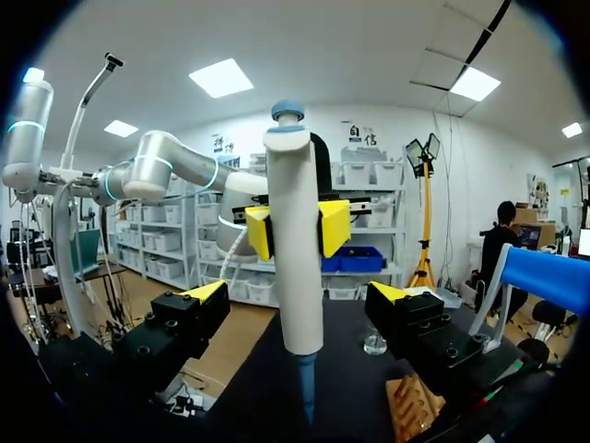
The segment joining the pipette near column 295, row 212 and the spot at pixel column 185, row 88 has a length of 272 centimetres.
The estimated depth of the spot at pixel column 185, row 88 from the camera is 175 centimetres.
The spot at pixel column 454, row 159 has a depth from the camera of 203 centimetres.
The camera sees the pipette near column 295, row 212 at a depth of 8 centimetres.
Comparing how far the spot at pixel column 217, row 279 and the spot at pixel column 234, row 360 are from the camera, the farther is the spot at pixel column 217, row 279.
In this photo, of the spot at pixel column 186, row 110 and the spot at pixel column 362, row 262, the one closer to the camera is the spot at pixel column 362, row 262.
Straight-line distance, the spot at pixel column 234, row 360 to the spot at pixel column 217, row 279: 107 centimetres.
